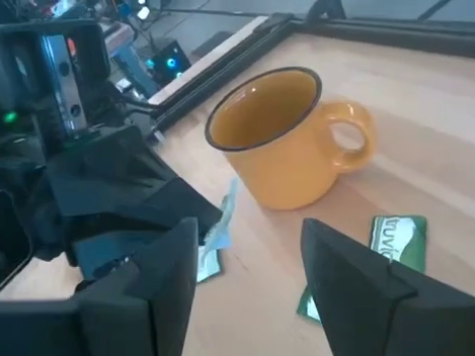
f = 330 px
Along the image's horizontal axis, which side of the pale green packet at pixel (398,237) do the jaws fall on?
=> Left.
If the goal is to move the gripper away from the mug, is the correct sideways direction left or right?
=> Left.
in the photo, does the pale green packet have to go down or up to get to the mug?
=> Up.
